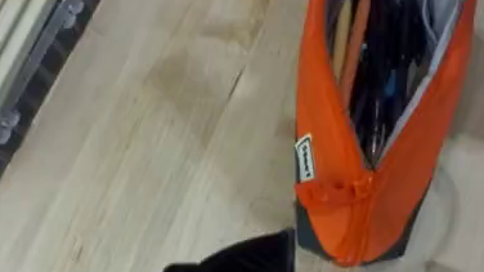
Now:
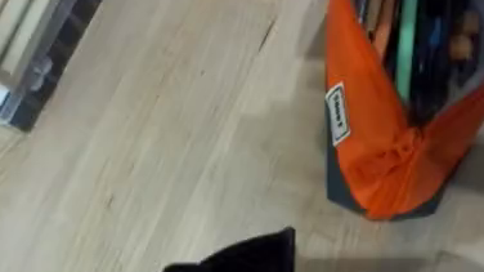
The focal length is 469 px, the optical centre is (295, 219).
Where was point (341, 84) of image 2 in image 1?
[309, 134]
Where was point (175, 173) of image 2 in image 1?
[146, 222]
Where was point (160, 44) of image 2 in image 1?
[129, 94]
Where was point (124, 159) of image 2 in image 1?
[93, 209]
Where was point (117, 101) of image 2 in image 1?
[87, 151]
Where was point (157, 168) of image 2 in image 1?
[128, 217]
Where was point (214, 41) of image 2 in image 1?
[183, 91]
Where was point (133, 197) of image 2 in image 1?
[103, 248]
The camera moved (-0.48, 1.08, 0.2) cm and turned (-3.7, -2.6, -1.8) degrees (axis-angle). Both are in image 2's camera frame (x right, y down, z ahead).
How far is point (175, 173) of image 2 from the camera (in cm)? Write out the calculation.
In image 1: (146, 222)
Lens distortion: small
Corrected for the turn = (146, 222) rotated by (3.7, 2.6, 1.8) degrees = (169, 188)
Shift in y = 188 − 173 = 15 px
Pixels from centre = 188 − 219 = -31 px
Depth = (focal length × move down − pixels from centre × move ahead) / shift = (469 × 1.08 − (-31) × 0.2) / 15 = (506.52 − (-6.2)) / 15 = 512.72 / 15 = 34.2 cm
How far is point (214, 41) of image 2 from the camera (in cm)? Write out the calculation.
In image 1: (183, 91)
Lens distortion: small
Corrected for the turn = (183, 91) rotated by (3.7, 2.6, 1.8) degrees = (208, 56)
Shift in y = 56 − 41 = 15 px
Pixels from centre = 56 − 219 = -163 px
Depth = (focal length × move down − pixels from centre × move ahead) / shift = (469 × 1.08 − (-163) × 0.2) / 15 = (506.52 − (-32.6)) / 15 = 539.12 / 15 = 35.9 cm
